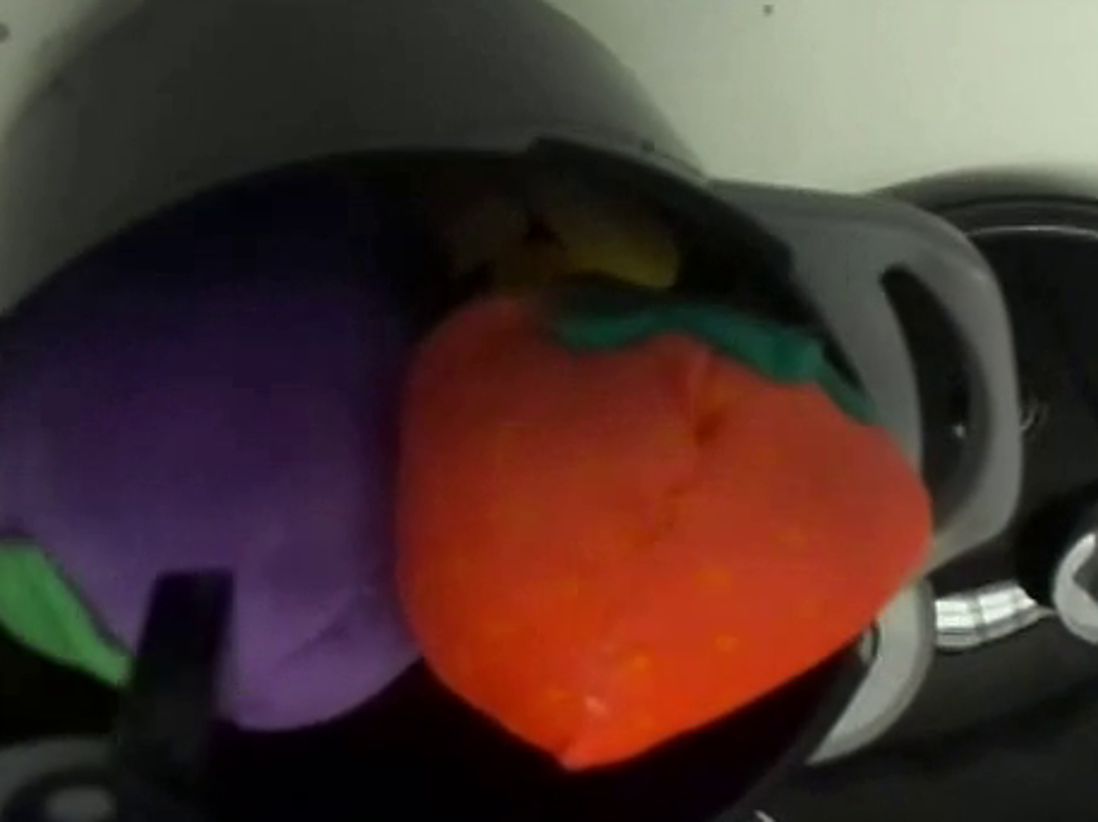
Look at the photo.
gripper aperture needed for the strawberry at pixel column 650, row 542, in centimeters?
I'd put it at 5.1 centimeters.
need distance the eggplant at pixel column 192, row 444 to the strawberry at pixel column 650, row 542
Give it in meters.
Straight line: 0.051 meters.
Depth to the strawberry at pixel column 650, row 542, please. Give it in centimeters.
That's 17.1 centimeters.
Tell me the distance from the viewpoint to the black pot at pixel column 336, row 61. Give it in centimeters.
Depth: 19.2 centimeters.
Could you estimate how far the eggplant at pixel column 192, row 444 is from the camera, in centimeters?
The depth is 19.0 centimeters.
